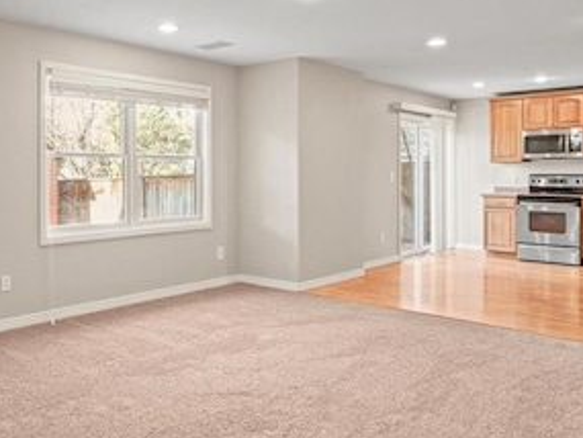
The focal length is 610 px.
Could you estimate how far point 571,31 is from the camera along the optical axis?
5.23 metres

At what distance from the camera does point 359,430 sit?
2986 millimetres

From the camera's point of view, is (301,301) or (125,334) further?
(301,301)

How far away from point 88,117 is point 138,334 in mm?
2002

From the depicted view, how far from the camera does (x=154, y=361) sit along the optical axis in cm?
387

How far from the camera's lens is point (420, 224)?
9435mm

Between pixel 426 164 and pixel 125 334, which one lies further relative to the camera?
pixel 426 164

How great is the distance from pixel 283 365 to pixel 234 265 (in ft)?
9.60

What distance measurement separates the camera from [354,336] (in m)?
4.60

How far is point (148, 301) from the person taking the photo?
559cm

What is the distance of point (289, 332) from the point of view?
4658mm

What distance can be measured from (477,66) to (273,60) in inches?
89.6

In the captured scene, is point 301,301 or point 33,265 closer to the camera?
point 33,265

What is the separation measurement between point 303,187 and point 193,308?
69.5 inches

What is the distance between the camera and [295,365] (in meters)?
3.90

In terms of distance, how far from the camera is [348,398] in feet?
11.1

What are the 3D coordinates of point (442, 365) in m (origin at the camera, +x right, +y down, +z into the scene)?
(0.91, 0.89, 4.01)

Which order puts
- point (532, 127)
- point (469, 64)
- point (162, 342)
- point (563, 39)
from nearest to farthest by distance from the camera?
point (162, 342), point (563, 39), point (469, 64), point (532, 127)

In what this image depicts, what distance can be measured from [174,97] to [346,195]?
7.65 ft

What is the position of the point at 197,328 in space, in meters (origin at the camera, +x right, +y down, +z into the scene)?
(-0.74, 0.83, 4.68)

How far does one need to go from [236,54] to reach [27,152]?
2.29m

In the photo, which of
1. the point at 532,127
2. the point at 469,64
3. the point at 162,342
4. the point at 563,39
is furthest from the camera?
the point at 532,127

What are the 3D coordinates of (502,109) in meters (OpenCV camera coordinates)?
(2.98, -1.61, 9.16)
